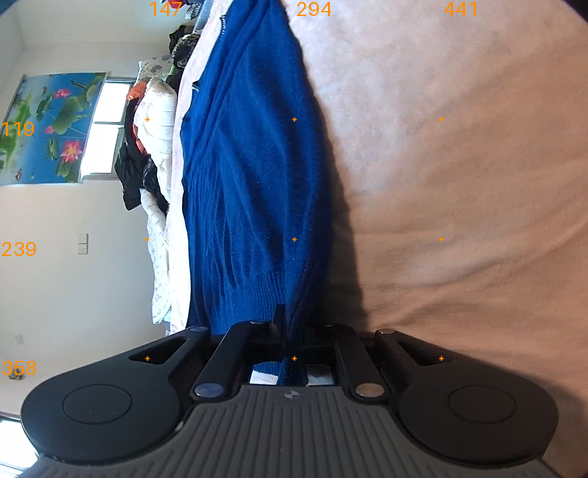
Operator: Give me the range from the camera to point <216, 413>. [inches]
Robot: 1.9 inches
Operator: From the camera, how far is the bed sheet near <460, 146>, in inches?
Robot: 2.9 inches
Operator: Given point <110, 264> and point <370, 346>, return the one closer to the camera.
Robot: point <370, 346>
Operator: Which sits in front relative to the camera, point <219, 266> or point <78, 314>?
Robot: point <219, 266>
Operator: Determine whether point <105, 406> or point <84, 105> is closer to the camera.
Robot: point <105, 406>
